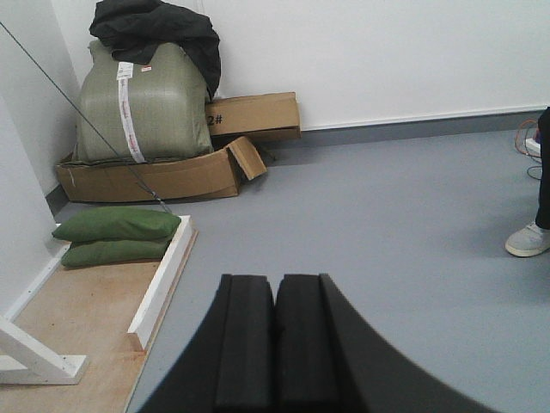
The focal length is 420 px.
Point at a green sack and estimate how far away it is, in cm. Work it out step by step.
Position in the image: (104, 223)
Opposite edges: (59, 225), (179, 221)
Apparent span = sqrt((179 - 59)^2 + (225 - 221)^2) = 120 px
Actual span ≈ 46.7 cm
Depth = focal length * actual span / apparent span = 420 * 46.7 / 120 = 163.4 cm
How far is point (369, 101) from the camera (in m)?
2.393
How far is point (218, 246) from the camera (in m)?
1.752
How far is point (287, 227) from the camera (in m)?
1.817
